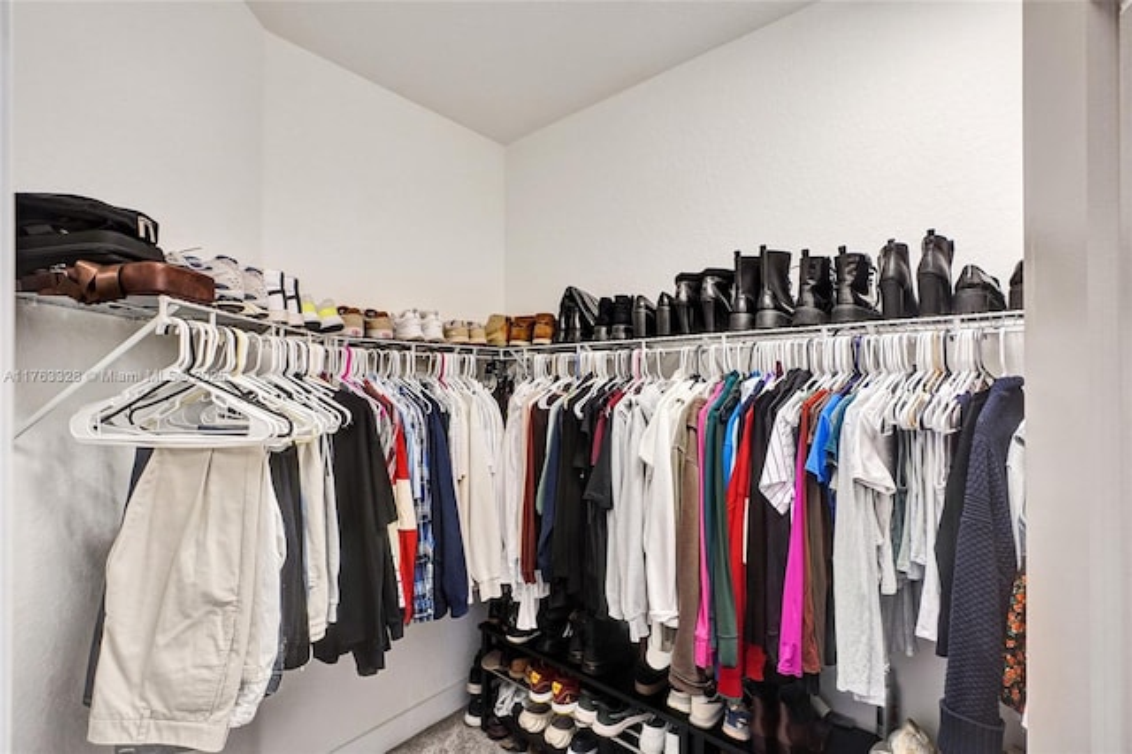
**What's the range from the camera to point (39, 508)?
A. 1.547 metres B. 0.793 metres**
A. 1.547 metres

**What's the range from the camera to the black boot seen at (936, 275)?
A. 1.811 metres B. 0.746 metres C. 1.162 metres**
A. 1.811 metres

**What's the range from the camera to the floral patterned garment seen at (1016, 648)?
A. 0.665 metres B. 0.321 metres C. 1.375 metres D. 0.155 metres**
C. 1.375 metres

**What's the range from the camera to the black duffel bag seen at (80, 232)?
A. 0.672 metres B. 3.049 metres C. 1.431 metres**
C. 1.431 metres

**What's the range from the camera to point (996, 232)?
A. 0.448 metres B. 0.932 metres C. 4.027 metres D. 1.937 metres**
D. 1.937 metres

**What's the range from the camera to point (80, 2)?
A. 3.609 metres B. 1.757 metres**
B. 1.757 metres

